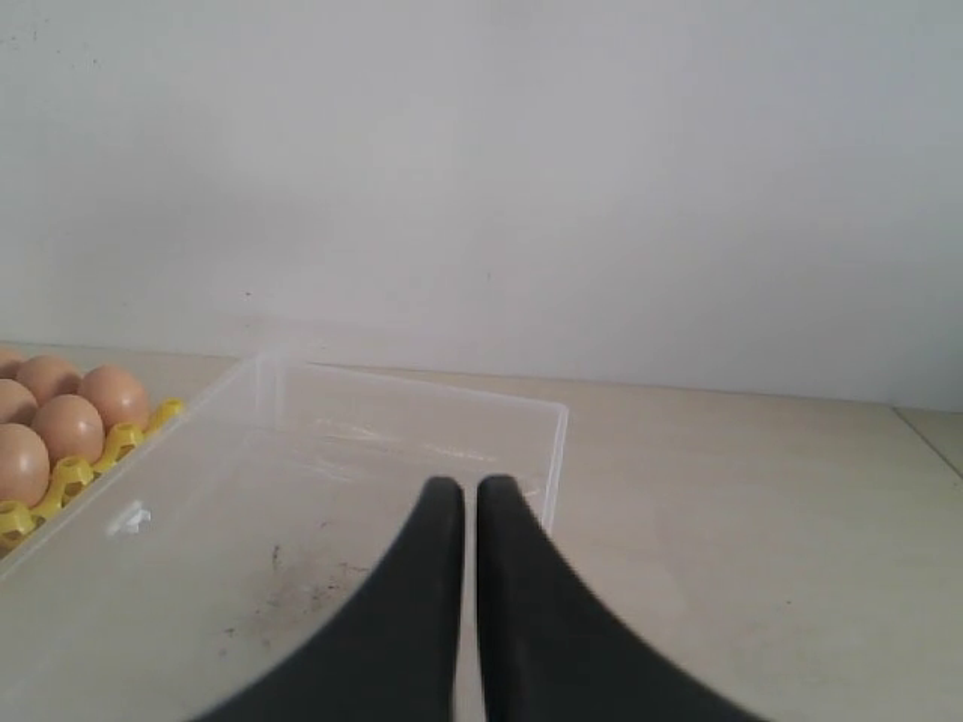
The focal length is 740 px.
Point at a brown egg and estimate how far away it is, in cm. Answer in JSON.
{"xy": [24, 462], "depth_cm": 43.8}
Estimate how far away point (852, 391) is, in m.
0.699
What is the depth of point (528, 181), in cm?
63.3
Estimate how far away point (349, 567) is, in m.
0.447
